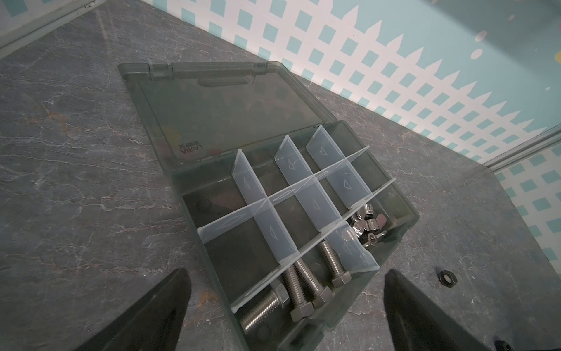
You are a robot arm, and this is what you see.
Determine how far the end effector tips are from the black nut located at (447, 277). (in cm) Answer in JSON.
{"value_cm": 36.2}
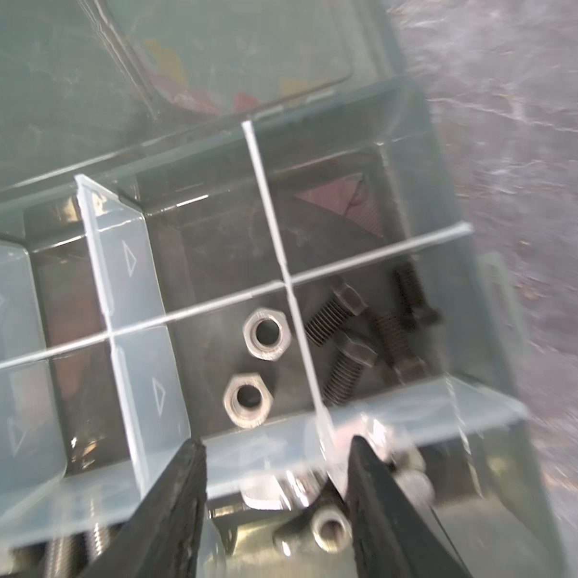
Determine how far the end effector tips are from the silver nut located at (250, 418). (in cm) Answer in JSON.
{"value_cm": 7.6}
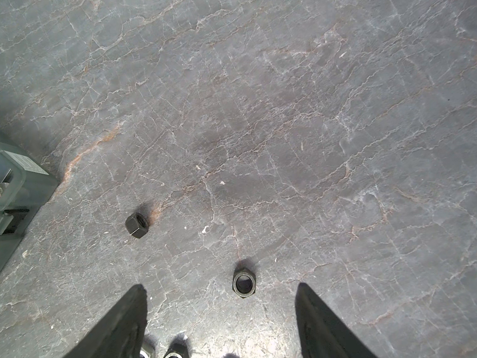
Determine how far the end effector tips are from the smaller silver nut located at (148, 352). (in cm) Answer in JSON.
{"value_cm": 15.3}
